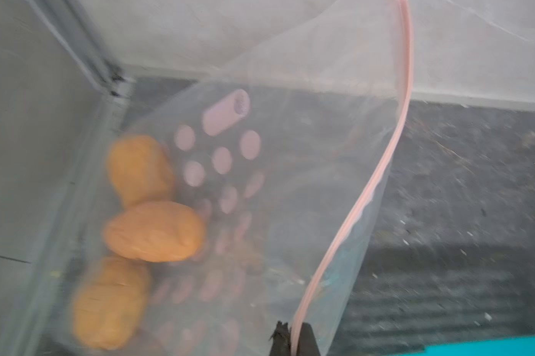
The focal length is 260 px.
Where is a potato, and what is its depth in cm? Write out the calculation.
Pixel: (159, 232)
Endpoints: (152, 201), (155, 261)
Size in pixels = sqrt((155 - 152)^2 + (261 - 201)^2) = 60 px
Real size: about 6.1 cm
Depth = focal length * real size / size in pixels = 260 * 6.1 / 60 = 26.4 cm
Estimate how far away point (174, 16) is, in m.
0.36
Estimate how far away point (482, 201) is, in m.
0.35
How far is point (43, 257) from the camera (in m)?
0.31
